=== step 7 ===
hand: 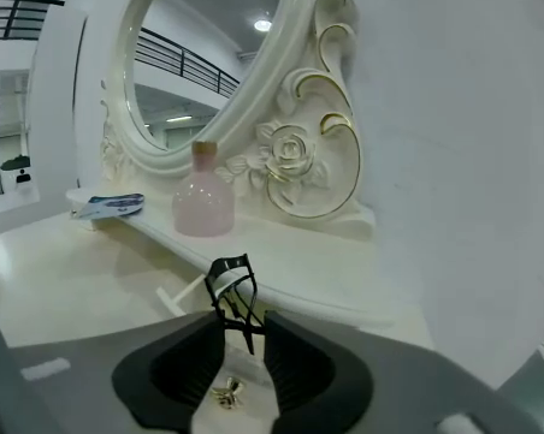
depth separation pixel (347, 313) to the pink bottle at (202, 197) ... 7.0cm
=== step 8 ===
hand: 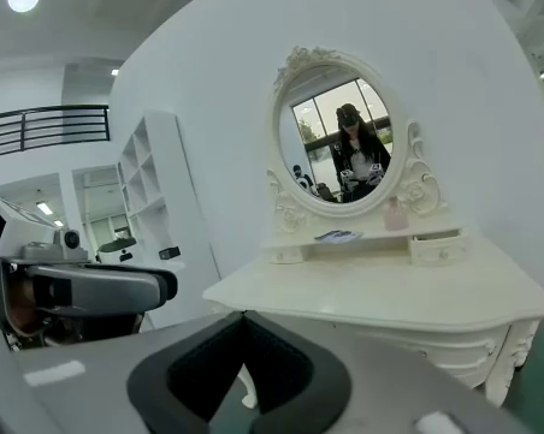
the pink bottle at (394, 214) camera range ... 53.9cm
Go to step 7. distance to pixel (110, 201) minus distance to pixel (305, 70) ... 7.5cm
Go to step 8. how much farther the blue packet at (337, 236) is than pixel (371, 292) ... 21.7cm
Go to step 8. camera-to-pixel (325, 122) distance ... 69.2cm
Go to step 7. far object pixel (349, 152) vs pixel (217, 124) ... pixel (217, 124)
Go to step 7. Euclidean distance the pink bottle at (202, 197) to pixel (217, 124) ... 12.4cm
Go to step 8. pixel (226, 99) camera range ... 89.9cm
